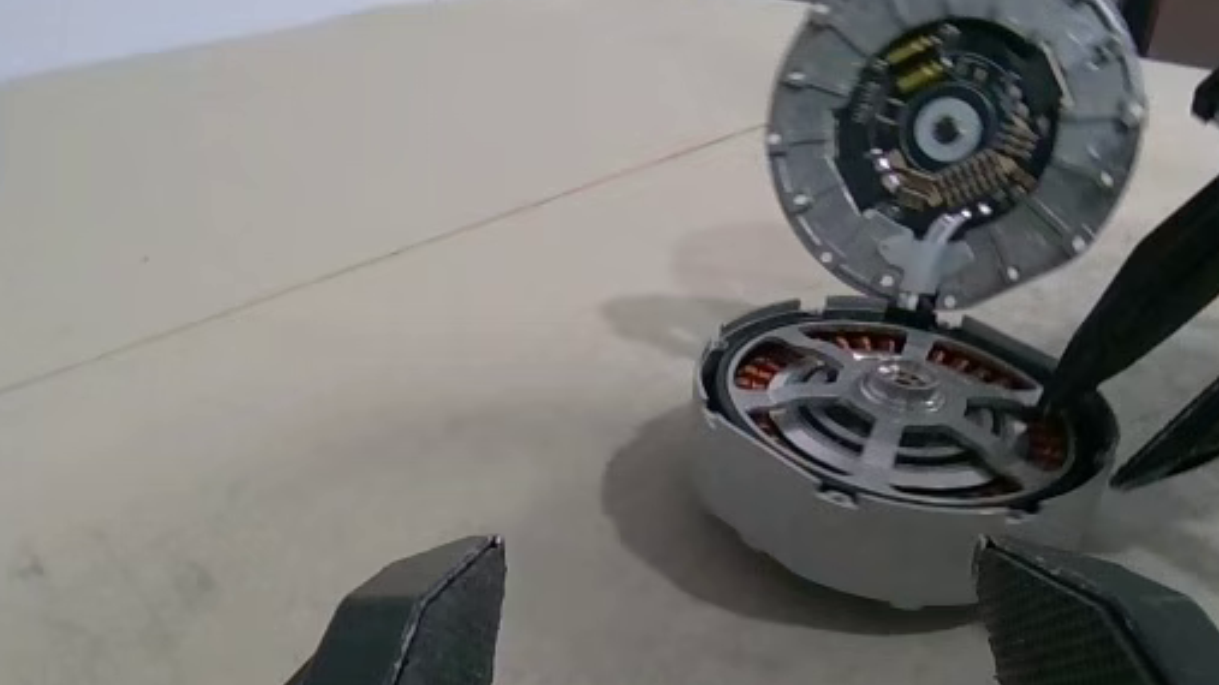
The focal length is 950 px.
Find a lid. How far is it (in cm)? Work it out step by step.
Position in the image: (955, 126)
Opposite edges: (783, 207), (1127, 35)
Size in pixels = √((1127 − 783)² + (207 − 35)²) = 385 px
Real size ≈ 8.2 cm
Distance from the camera = focal length × real size / size in pixels = 950 × 8.2 / 385 = 20.2 cm
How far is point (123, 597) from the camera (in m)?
0.20
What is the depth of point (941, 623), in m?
0.19
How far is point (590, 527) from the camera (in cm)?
21.7
